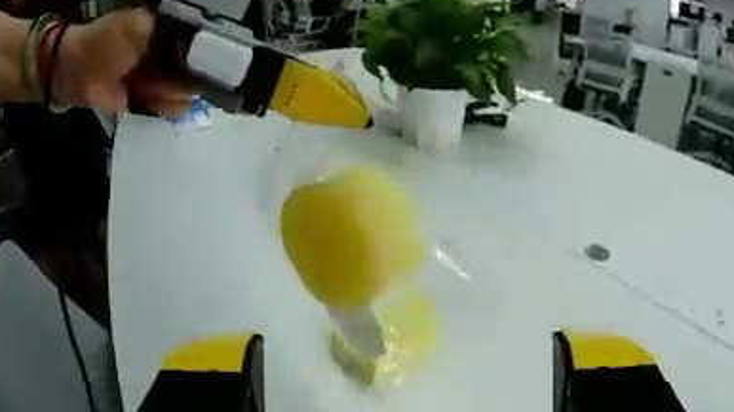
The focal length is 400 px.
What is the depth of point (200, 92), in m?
0.206
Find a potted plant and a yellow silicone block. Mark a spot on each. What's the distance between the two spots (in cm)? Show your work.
Potted plant: pixel (445, 50), depth ≈ 72.9 cm
Yellow silicone block: pixel (352, 236), depth ≈ 20.4 cm
Gap in the image plane ≈ 26.8 cm
Depth gap = 72.9 - 20.4 = 52.5 cm
Distance = sqrt(gap in the image plane^2 + depth gap^2) = sqrt(26.8^2 + 52.5^2) = 58.9 cm
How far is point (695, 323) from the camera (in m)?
0.374
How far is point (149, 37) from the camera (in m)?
0.181
